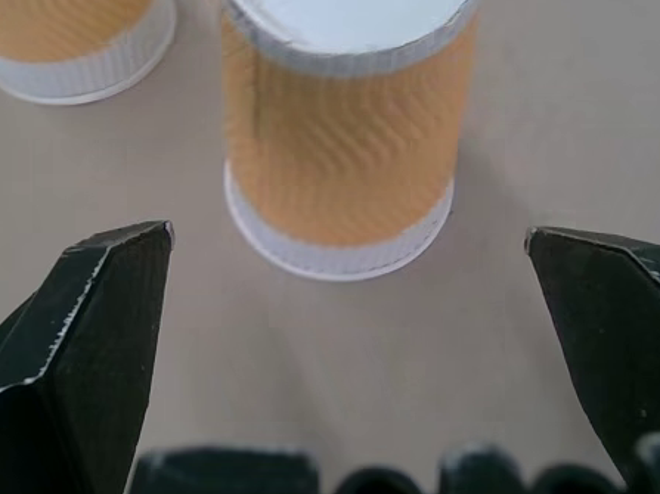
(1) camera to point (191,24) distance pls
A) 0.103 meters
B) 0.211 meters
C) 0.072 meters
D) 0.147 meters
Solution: B
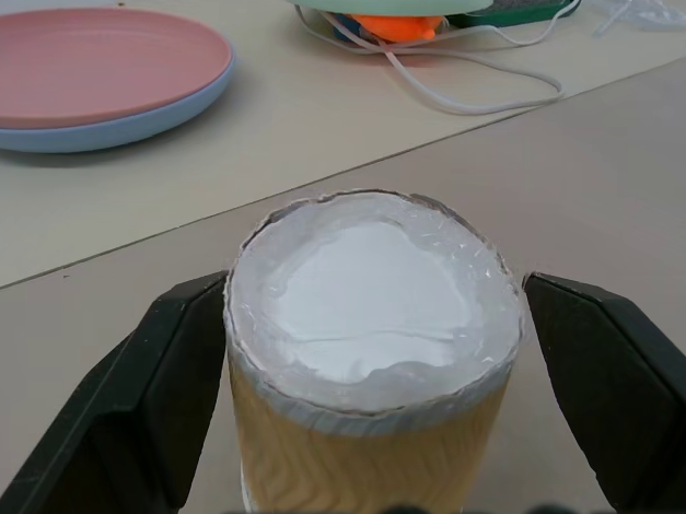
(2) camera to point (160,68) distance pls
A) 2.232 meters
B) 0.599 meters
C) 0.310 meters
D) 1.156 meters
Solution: C
